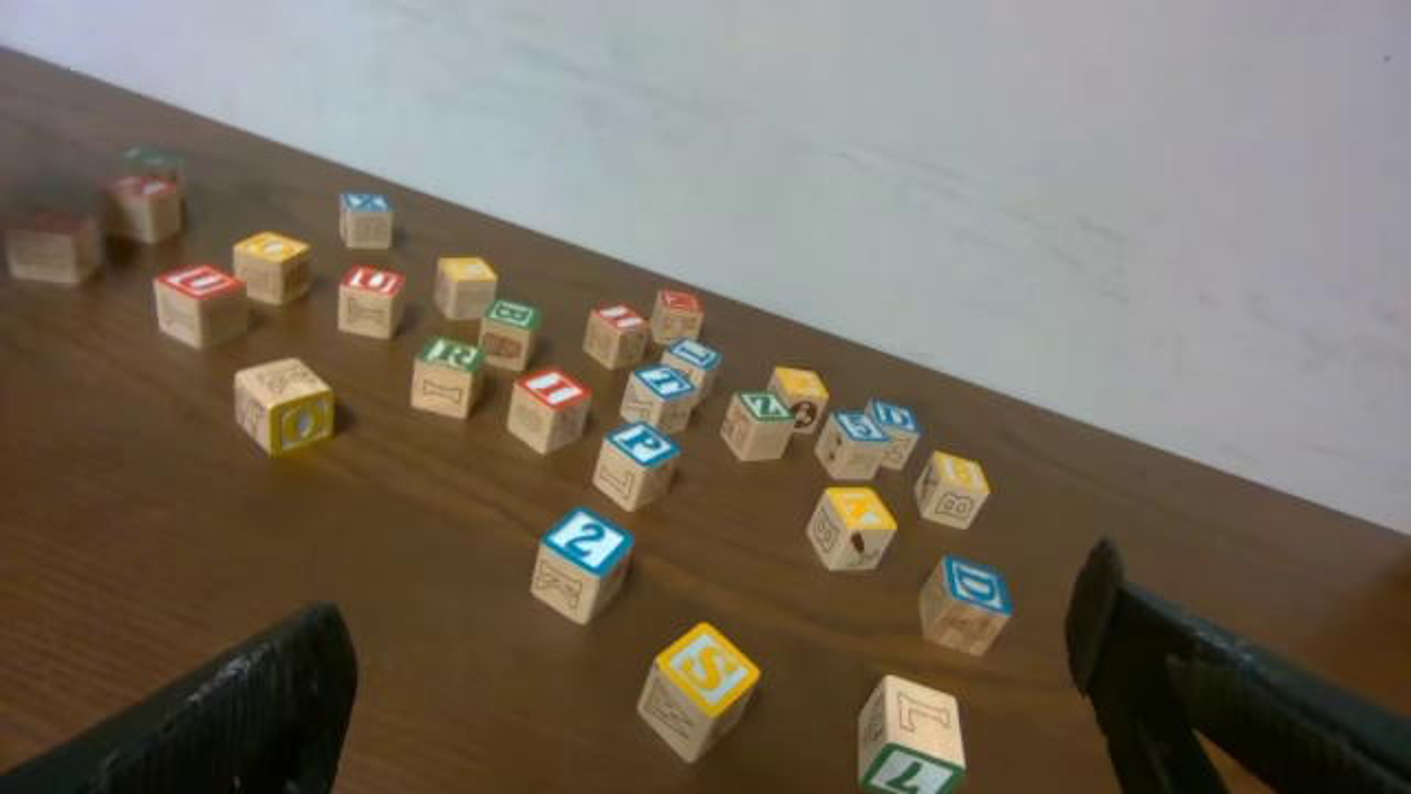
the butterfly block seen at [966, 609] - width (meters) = 0.040
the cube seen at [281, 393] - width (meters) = 0.043
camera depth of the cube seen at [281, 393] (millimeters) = 317
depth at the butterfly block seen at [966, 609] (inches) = 13.1
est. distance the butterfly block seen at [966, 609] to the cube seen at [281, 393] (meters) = 0.327
